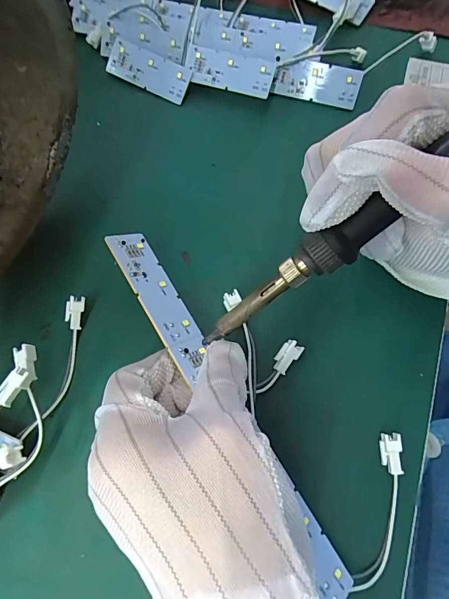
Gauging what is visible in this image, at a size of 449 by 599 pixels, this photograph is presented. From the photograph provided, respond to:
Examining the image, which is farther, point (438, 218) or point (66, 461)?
point (66, 461)

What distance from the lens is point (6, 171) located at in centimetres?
23.3

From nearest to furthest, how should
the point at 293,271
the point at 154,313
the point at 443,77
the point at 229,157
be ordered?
the point at 293,271 < the point at 154,313 < the point at 229,157 < the point at 443,77

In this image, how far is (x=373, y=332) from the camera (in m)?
0.23

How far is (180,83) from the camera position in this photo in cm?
28.9

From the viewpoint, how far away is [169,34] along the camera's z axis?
29.9 centimetres

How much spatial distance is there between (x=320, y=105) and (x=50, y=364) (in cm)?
25.1

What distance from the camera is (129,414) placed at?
15.7cm

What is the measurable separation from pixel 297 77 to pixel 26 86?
17.9 cm

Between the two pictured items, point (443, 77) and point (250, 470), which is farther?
point (443, 77)

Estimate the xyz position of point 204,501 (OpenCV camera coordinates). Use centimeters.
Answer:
(-0.6, 6.5, 12.8)

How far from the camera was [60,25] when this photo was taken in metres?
0.18

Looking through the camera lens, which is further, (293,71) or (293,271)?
(293,71)

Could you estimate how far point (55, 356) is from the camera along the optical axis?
0.748 ft

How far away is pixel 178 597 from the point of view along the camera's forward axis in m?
0.12

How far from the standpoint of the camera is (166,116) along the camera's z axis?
0.29m

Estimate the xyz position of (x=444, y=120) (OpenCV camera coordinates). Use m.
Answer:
(0.078, -0.063, 0.141)

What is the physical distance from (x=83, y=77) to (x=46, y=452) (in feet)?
0.87

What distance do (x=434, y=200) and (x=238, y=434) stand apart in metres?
0.10

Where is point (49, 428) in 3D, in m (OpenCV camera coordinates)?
(-0.095, 0.070, 0.217)

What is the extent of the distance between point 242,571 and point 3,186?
232 millimetres

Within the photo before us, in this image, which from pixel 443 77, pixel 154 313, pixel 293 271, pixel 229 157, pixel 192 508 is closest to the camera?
pixel 192 508

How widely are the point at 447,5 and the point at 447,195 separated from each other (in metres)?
0.30
